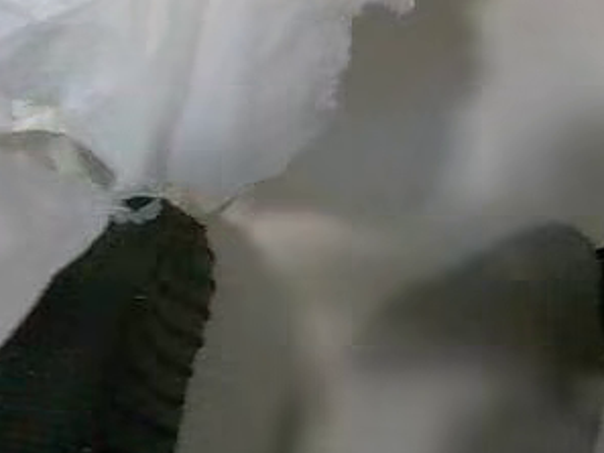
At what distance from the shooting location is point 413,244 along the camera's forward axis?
10.1cm

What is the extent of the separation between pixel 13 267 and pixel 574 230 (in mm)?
69

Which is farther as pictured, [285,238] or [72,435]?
[285,238]

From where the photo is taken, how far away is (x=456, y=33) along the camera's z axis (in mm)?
118

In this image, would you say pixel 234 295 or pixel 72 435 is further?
pixel 234 295

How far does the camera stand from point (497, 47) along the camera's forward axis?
0.353 feet

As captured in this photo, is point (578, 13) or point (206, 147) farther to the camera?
point (578, 13)

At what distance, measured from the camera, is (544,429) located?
0.318 feet

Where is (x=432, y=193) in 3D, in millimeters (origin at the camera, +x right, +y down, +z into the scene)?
(16, -4, 103)

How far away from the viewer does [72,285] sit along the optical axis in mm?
84

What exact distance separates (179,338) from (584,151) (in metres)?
0.06

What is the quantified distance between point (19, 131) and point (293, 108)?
31 millimetres

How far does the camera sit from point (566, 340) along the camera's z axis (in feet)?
0.33

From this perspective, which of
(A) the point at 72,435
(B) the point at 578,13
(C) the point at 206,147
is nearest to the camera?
(A) the point at 72,435

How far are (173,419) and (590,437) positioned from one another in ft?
0.17

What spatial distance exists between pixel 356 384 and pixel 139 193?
3.3cm

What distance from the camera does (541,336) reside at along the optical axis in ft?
0.33

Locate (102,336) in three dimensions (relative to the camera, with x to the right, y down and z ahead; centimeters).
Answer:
(-1.7, 0.9, 7.2)

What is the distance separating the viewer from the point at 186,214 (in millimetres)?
94

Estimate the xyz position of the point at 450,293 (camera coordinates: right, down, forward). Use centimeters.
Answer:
(1.8, 0.8, 10.0)

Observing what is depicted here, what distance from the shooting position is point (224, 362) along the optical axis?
96 mm

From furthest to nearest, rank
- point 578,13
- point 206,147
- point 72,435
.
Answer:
point 578,13 → point 206,147 → point 72,435
